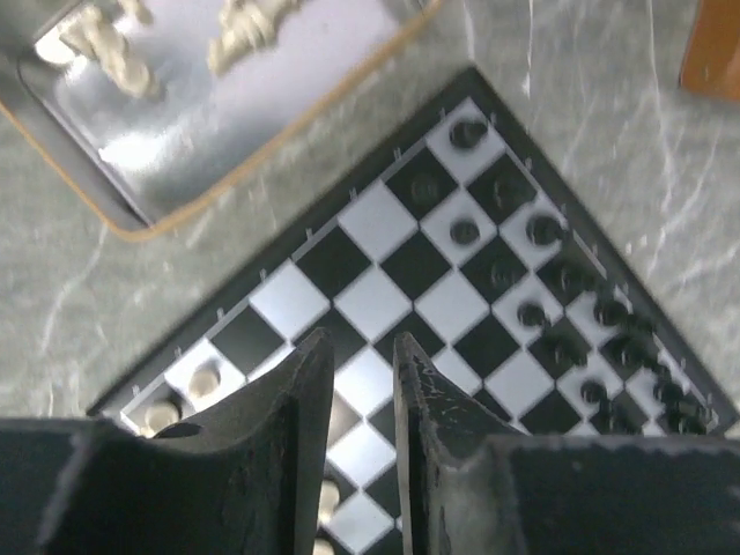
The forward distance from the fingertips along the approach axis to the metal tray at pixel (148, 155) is 14 cm.
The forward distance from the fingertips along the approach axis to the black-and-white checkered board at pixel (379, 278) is 9 cm.
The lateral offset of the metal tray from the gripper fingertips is 12 cm left.
